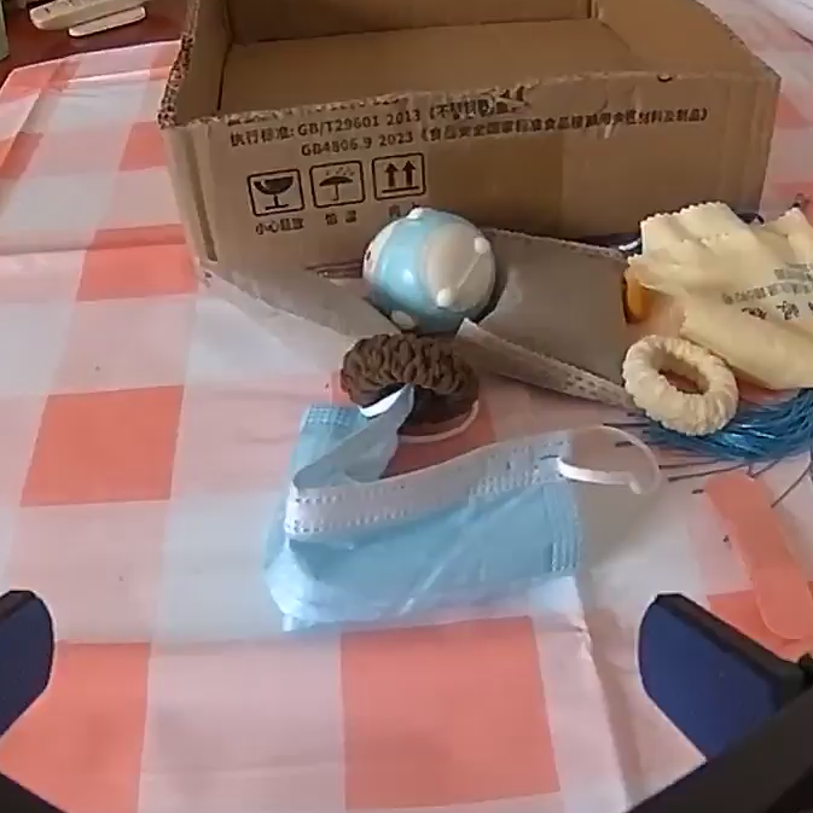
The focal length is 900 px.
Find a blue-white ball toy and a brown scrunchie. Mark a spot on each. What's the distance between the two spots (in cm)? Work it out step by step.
Blue-white ball toy: at (428, 266), depth ≈ 31.0 cm
Brown scrunchie: at (381, 364), depth ≈ 26.8 cm
Offset across the image ≈ 3.9 cm
Depth offset = 31.0 - 26.8 = 4.2 cm
Distance = √(offset across the image² + depth offset²) = √(3.9² + 4.2²) = 5.7 cm
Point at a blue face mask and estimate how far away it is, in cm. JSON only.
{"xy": [475, 527], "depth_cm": 23.8}
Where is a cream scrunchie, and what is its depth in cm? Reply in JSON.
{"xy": [703, 412], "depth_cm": 28.0}
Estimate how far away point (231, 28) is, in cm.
52.3
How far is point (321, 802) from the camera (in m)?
0.211
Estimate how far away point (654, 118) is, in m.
0.329
